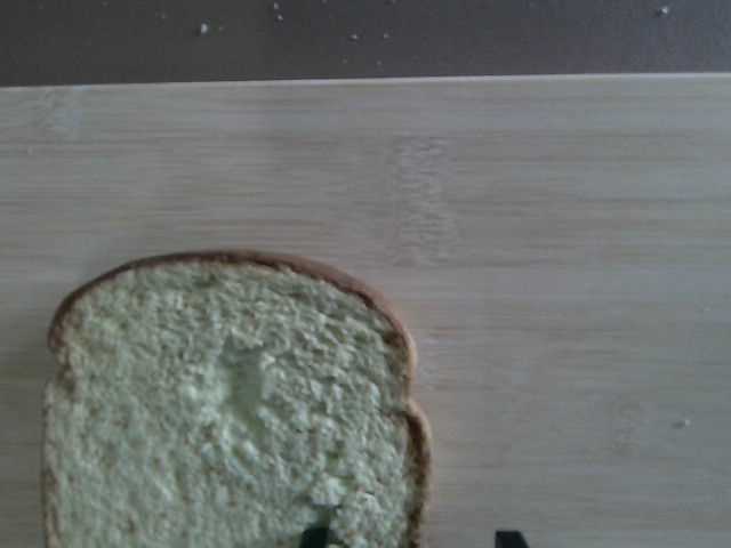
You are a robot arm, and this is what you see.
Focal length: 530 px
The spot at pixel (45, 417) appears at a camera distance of 0.156 m.
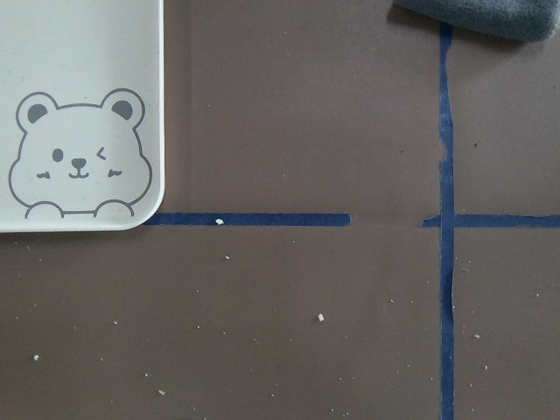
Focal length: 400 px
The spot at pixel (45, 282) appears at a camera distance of 0.320 m.
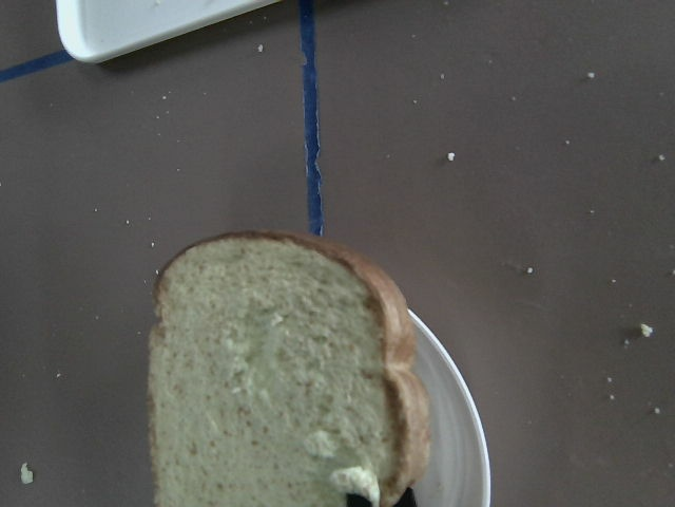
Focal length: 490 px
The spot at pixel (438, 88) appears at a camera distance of 0.252 m.
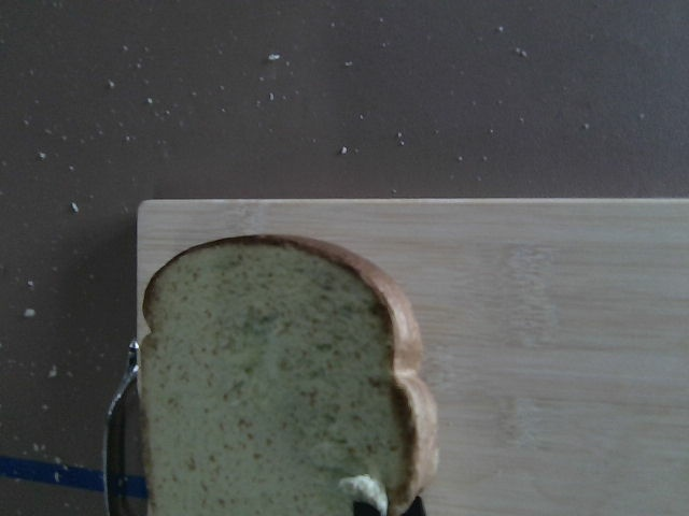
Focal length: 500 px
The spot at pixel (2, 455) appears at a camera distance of 0.248 m.
